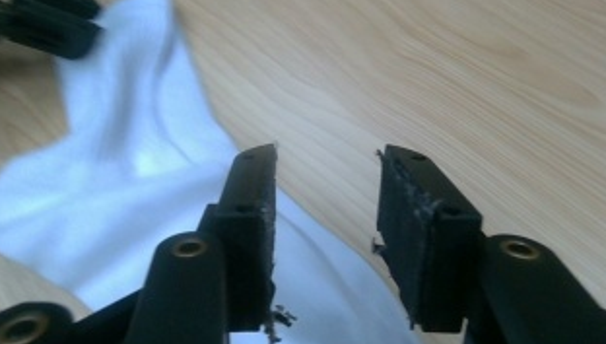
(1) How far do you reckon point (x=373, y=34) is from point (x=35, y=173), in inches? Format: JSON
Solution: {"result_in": 7.5}
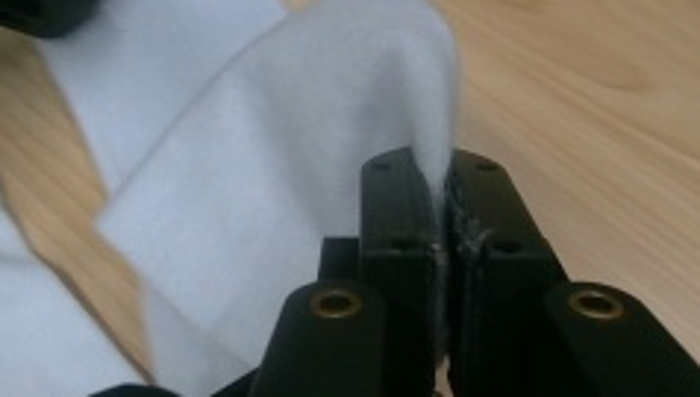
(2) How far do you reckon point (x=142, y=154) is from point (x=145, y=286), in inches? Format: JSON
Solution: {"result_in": 1.5}
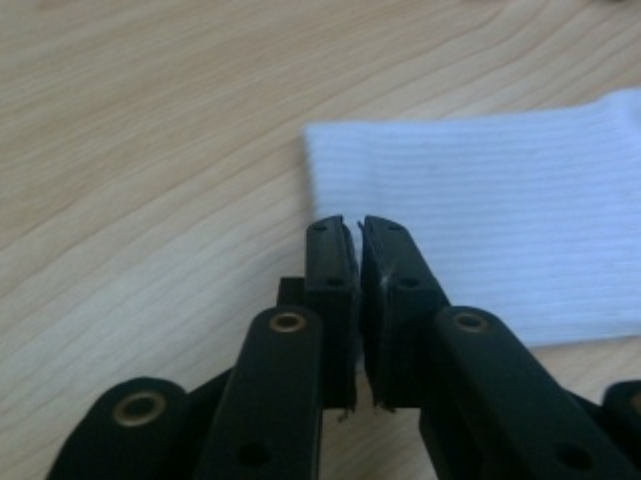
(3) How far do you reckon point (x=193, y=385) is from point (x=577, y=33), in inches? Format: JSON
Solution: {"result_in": 6.8}
